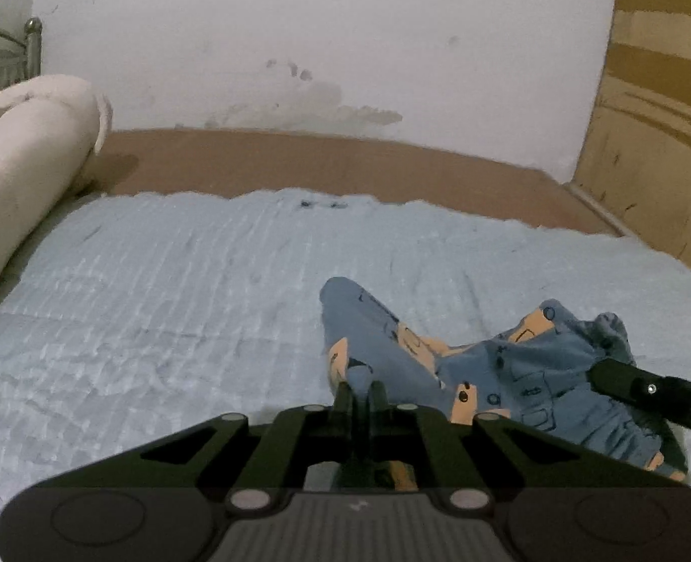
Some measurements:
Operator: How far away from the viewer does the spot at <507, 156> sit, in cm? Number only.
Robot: 129.2
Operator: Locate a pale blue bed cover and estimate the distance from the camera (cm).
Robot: <156, 315>, 32.5 centimetres
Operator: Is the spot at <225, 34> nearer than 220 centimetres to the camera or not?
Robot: Yes
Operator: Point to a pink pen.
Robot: Not in the image
